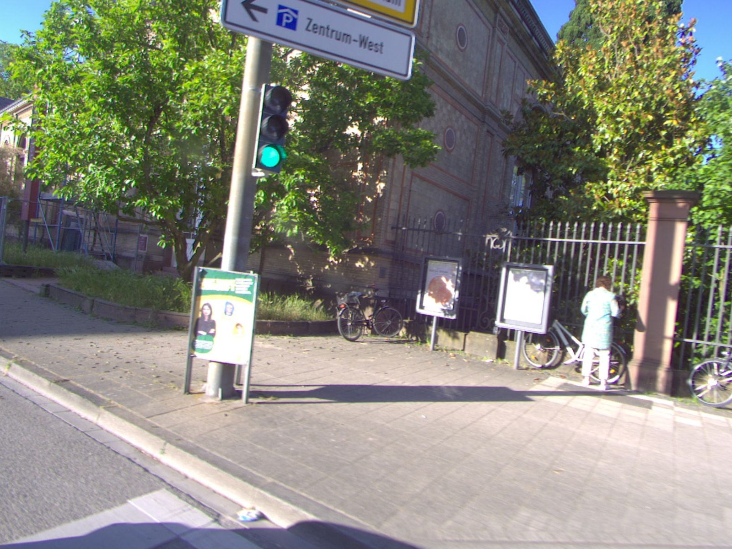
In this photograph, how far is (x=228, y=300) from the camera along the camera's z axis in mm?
4602

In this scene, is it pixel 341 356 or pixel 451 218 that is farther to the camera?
pixel 451 218

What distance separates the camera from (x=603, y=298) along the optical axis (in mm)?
6987

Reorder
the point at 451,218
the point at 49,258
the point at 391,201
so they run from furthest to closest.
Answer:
the point at 49,258 → the point at 451,218 → the point at 391,201

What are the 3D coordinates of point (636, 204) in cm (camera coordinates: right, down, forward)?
(554, -138, 900)

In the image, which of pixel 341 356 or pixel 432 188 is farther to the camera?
pixel 432 188

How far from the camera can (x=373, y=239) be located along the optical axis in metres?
10.1

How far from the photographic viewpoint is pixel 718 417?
584 cm

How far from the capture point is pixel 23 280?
12872mm

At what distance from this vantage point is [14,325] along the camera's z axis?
7.16 metres

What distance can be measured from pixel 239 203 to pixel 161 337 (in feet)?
12.2

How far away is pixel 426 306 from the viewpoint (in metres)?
8.86

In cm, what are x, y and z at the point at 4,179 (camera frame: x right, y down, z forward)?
(-1750, -443, 2298)

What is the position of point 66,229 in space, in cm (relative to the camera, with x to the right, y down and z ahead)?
(-1300, -185, 2041)

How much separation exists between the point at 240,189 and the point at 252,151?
1.26 ft

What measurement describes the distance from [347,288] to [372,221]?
62.5 inches

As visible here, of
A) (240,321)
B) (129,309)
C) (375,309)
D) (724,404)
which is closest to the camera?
(240,321)

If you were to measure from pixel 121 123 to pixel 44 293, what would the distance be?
4.86 metres

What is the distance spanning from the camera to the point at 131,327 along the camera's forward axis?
7867 mm

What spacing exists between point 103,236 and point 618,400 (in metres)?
19.8

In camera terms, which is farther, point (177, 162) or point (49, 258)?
point (49, 258)

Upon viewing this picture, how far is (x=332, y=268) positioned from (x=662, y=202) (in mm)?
6836

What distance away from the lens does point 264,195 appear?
7.65 metres
